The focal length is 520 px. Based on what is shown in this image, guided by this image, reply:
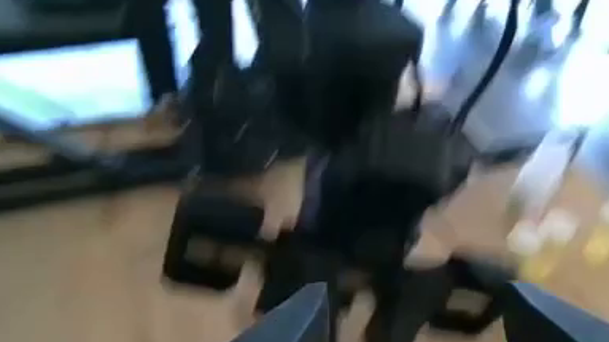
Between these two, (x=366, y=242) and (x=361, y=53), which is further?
(x=361, y=53)

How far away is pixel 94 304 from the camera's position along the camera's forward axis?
602mm

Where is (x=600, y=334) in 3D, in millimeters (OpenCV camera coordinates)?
(45, 25, 71)

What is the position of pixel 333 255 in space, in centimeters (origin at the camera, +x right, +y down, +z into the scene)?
(1.6, 4.5, 27.3)

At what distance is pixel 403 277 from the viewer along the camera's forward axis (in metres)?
0.263

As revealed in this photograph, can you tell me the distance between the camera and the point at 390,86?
32.0 cm

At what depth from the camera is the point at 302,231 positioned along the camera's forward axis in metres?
0.277

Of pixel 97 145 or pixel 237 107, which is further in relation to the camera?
pixel 97 145

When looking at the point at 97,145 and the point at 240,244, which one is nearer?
the point at 240,244

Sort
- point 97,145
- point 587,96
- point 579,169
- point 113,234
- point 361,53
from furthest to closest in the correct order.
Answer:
point 587,96
point 97,145
point 113,234
point 579,169
point 361,53

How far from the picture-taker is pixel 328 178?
263 mm

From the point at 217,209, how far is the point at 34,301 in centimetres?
45.0

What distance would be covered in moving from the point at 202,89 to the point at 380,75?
0.396 metres

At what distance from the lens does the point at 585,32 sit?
121.62 inches

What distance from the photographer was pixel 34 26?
779 millimetres

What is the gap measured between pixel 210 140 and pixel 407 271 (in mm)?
518

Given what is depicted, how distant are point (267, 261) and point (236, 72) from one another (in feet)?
1.409

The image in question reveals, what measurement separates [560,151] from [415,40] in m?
0.261

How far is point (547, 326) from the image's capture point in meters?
0.078

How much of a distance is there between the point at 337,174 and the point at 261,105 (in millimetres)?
472

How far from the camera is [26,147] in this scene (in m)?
0.805

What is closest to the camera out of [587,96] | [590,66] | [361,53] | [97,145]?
[361,53]

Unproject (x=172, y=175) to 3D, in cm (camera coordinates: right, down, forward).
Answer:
(-18.1, 0.8, 75.6)
